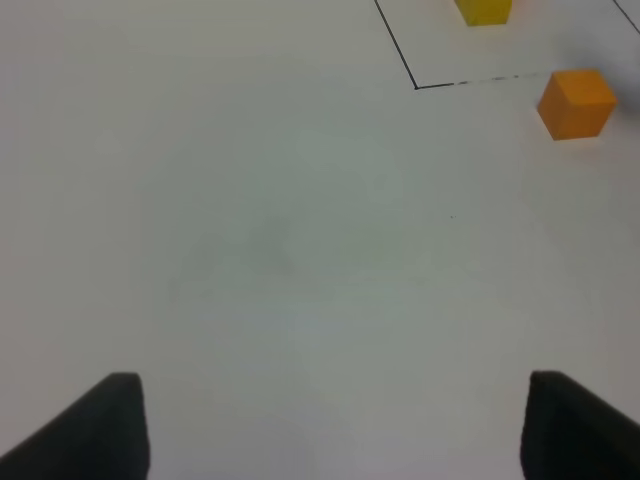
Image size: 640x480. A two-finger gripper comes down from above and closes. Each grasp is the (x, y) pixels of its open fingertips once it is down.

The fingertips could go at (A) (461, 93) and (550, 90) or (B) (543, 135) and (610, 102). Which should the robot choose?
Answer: B

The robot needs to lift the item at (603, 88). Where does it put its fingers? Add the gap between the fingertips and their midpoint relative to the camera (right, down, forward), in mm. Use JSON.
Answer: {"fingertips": [[526, 87], [620, 144]], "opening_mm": 89, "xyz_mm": [204, -98, 495]}

